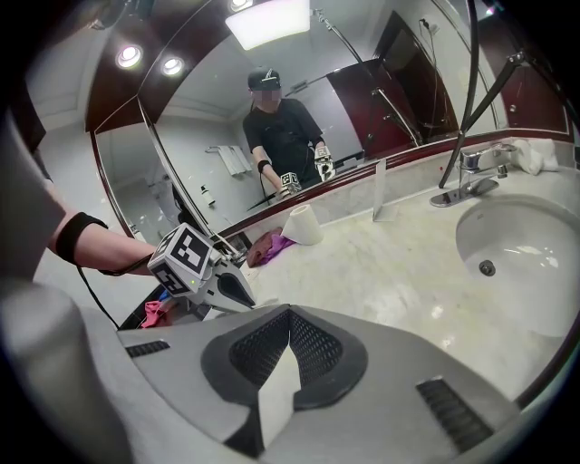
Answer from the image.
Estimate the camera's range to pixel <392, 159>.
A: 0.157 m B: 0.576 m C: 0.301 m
C: 0.301 m
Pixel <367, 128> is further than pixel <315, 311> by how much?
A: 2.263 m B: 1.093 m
B: 1.093 m
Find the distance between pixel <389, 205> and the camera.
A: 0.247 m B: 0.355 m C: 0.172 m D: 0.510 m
B: 0.355 m
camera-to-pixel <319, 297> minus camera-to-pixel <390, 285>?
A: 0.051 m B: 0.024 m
A: 0.051 m
